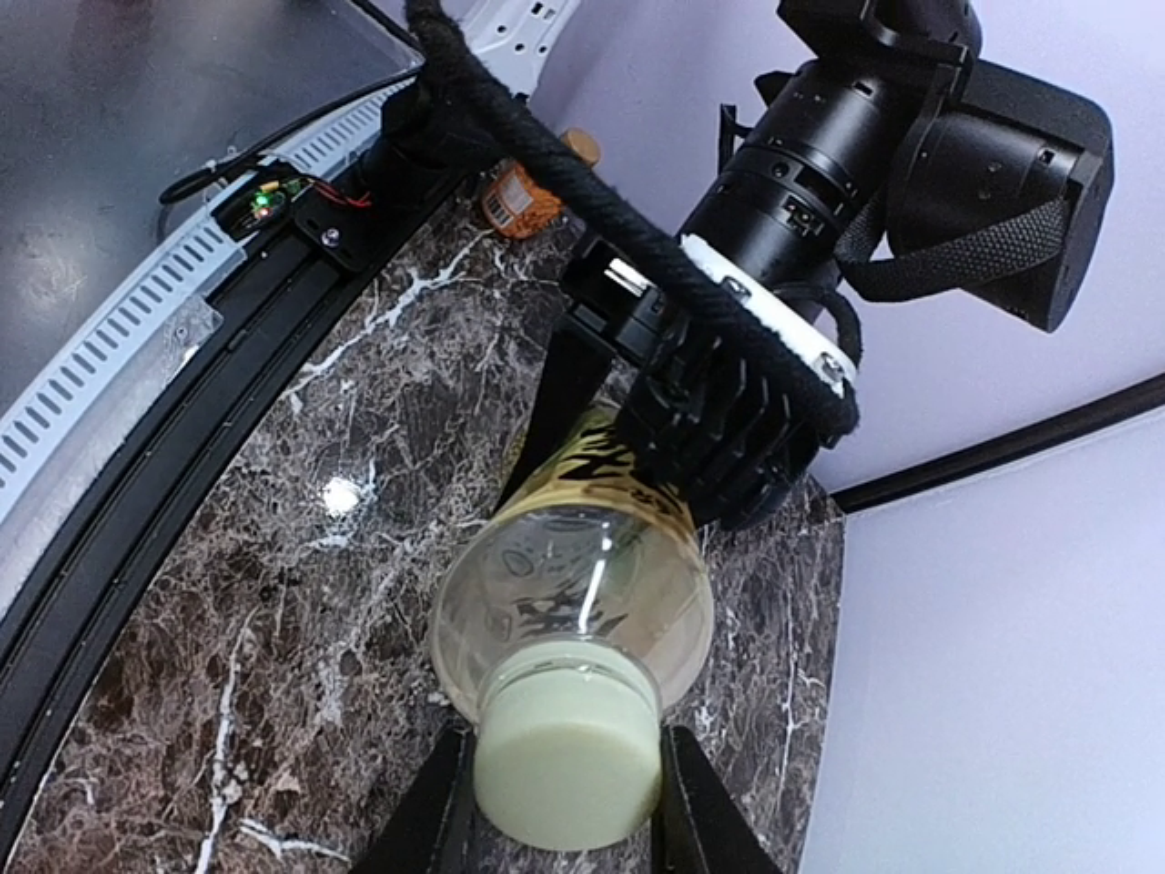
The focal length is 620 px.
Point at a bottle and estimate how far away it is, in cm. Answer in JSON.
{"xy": [572, 614], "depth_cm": 10.9}
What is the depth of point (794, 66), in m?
0.490
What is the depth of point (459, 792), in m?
0.076
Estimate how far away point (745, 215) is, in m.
0.177
